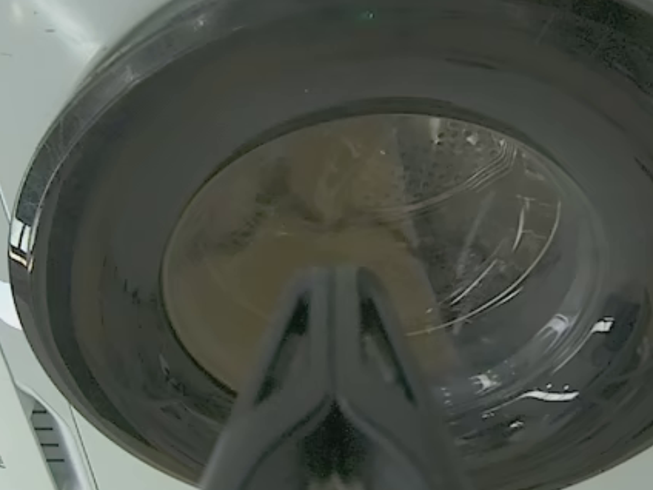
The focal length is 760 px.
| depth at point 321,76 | 39.1 cm |
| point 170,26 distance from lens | 36.1 cm |
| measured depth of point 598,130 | 41.2 cm |
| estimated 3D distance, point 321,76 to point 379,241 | 18.6 cm |
